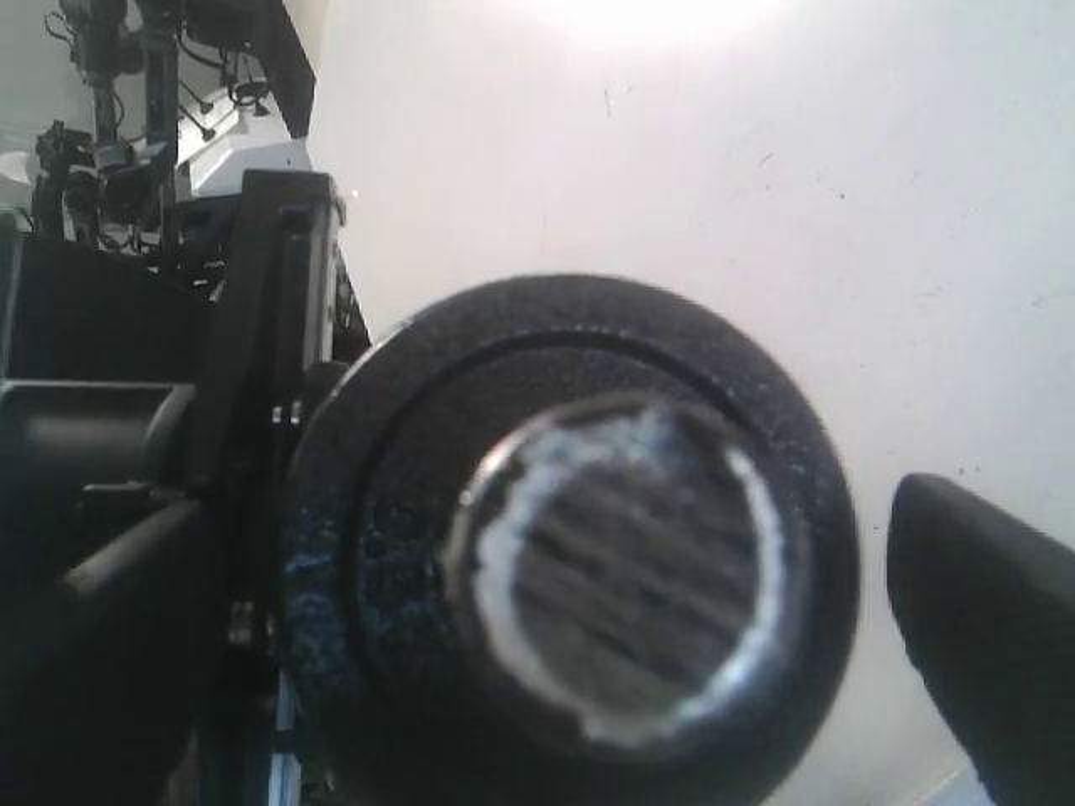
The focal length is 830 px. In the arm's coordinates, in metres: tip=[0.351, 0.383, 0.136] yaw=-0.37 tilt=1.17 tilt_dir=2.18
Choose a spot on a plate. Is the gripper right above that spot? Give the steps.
Plate: at (370, 556)
Going straight down, the gripper lands at: (1041, 578)
Offset right in the picture ≈ 0.014 m (measured in the arm's xy plane; from this camera angle, the point appears left of the landing spot)
Offset up in the picture ≈ 0.005 m
Picture right, in the arm's axes = (cos(yaw), sin(yaw)) = (cos(-0.37), sin(-0.37)) = (0.932, -0.362)
Picture up, in the arm's axes = (-sin(yaw), cos(yaw)) = (0.362, 0.932)
Move = offset right × picture right + offset up × picture up = 0.014 × (0.932, -0.362) + 0.005 × (0.362, 0.932) = (0.015, 0.000) m
Goal = tip + move = (0.351, 0.383) + (0.015, 0.000) = (0.366, 0.383) m
Length of the move = √(0.015² + 0.000²) = 0.015 m
Lined up (within 0.02 m)? 0.015 < 0.02, so yes
